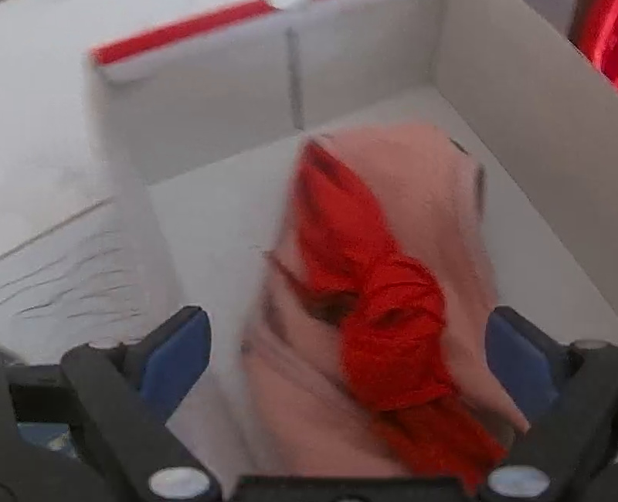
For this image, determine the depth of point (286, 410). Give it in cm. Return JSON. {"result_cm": 22.8}
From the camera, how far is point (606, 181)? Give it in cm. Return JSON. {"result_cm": 23.8}
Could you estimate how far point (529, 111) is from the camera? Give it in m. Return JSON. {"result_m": 0.272}
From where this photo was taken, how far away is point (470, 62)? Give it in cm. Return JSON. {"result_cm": 30.2}
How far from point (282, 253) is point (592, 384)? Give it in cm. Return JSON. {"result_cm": 18.6}
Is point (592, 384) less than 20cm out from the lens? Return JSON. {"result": true}
